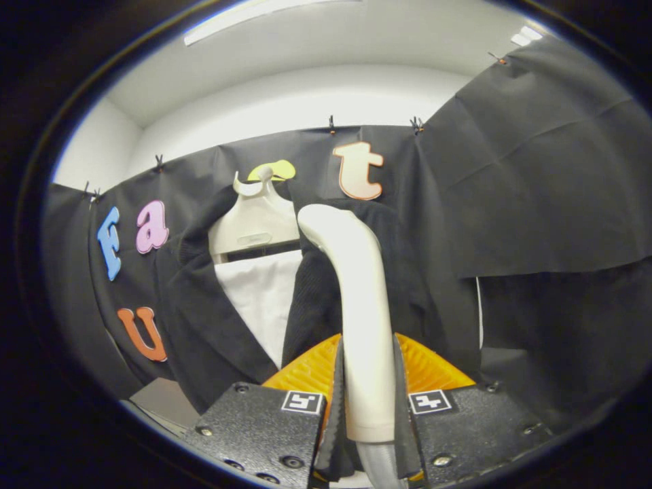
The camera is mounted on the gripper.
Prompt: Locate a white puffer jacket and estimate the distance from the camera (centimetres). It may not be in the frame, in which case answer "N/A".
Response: N/A

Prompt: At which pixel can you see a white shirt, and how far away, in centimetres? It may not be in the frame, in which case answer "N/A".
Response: x=263, y=299, 25 cm

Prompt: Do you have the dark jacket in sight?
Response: Yes

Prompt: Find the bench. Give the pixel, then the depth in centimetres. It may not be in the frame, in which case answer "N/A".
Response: N/A

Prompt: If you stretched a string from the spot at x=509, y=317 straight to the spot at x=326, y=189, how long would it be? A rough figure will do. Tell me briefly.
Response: approx 89 cm

